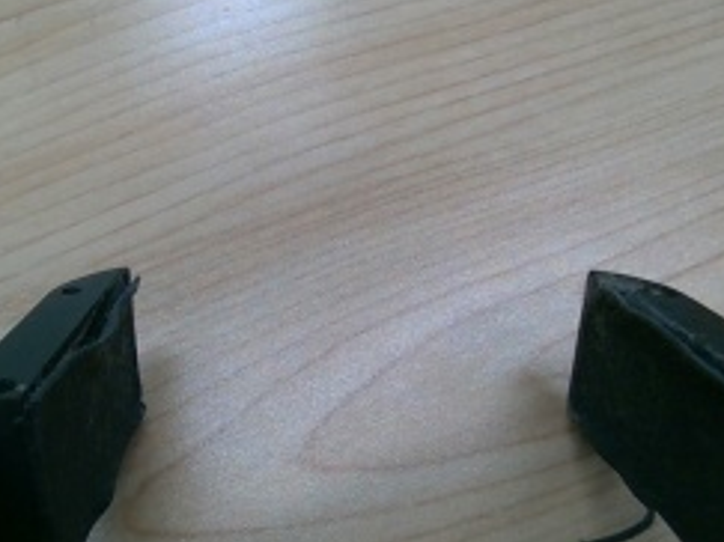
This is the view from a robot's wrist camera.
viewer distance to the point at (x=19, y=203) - 11.9 centimetres
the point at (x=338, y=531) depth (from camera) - 9.5 centimetres
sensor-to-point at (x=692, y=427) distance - 7.4 centimetres
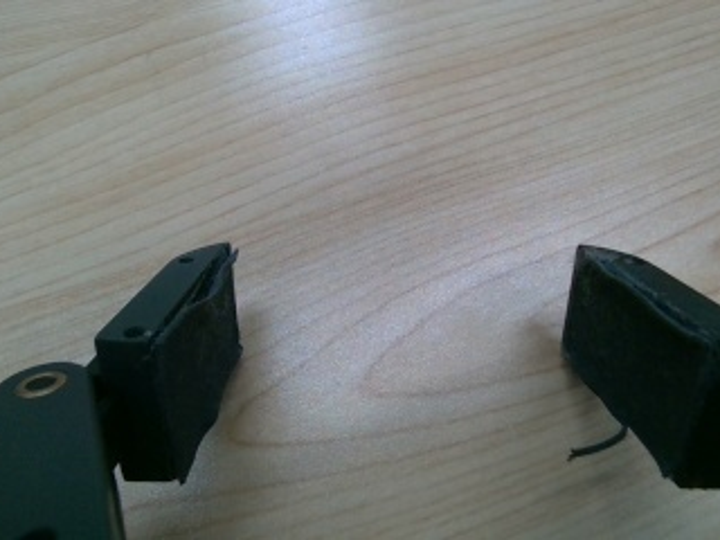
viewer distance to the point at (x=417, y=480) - 9.4 centimetres
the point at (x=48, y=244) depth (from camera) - 11.7 centimetres
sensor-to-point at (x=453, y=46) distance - 14.8 centimetres
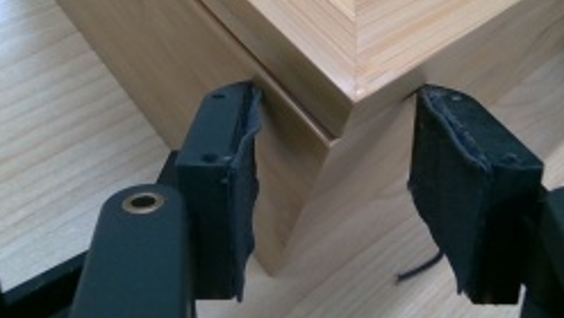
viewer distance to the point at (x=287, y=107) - 9.0 centimetres
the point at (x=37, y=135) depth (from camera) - 16.6 centimetres
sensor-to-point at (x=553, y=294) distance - 6.8 centimetres
